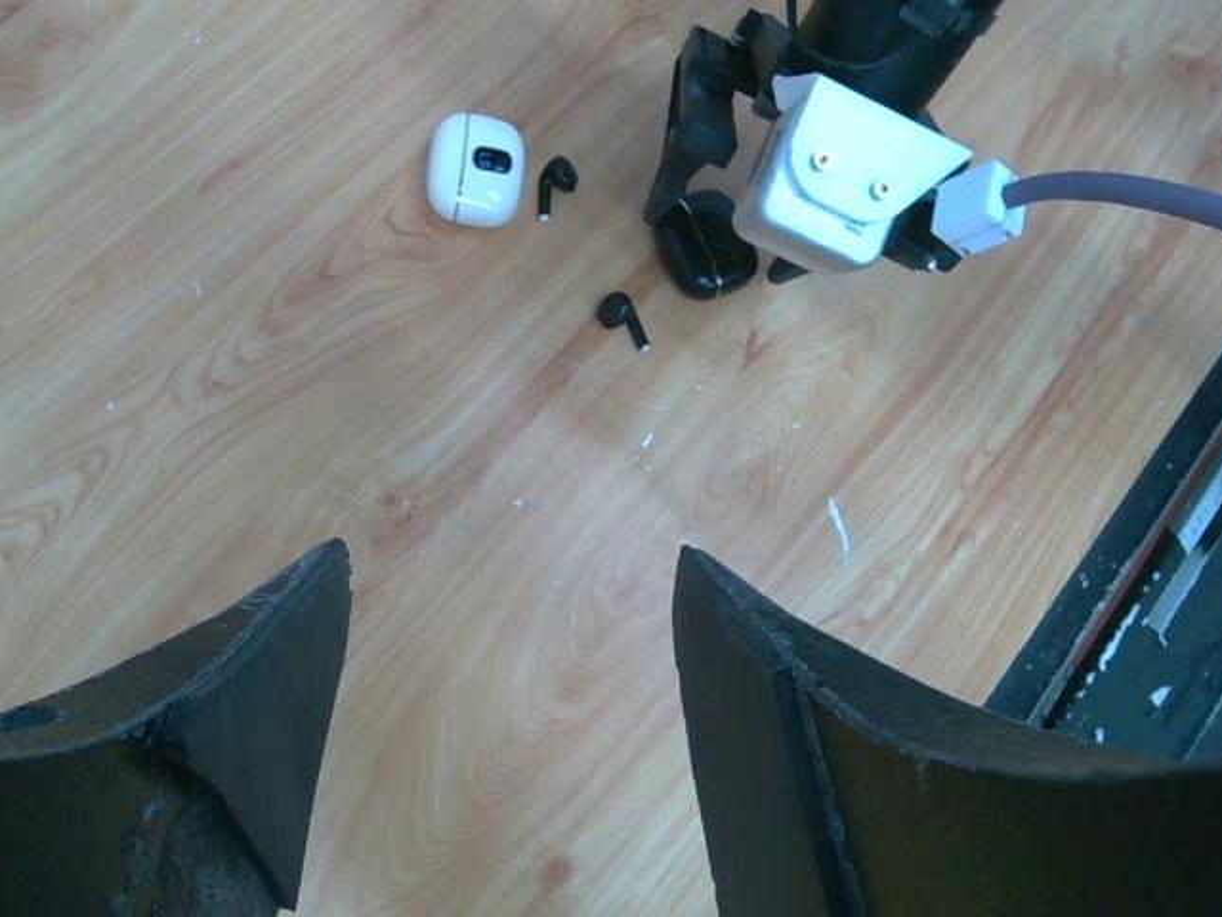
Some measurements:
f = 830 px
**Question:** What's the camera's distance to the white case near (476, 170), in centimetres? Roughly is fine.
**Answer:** ~38 cm

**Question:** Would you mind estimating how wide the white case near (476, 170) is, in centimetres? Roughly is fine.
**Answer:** ~5 cm

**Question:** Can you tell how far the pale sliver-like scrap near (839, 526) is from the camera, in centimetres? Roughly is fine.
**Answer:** ~41 cm

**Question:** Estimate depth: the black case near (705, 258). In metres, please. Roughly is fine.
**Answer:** ~0.40 m

